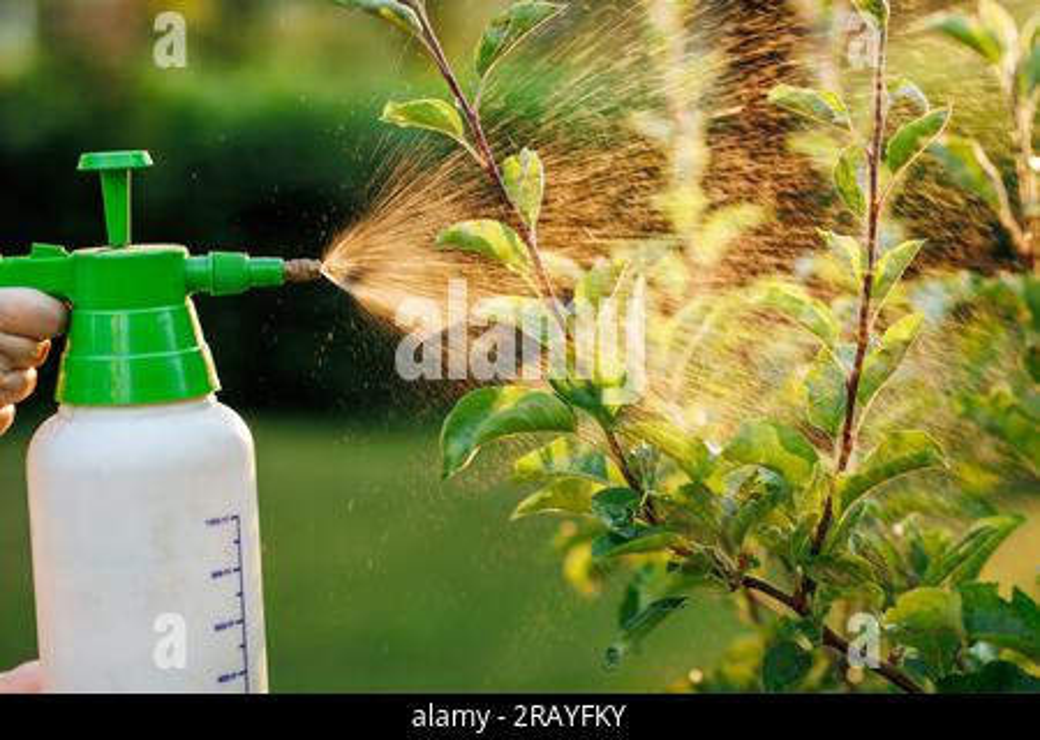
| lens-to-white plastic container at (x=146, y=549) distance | 44.7 inches |
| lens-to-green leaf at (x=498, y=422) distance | 44.1 inches |
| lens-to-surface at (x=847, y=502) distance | 43.7 inches |
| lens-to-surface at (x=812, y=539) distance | 44.1 inches |
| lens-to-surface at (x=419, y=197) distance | 60.5 inches |
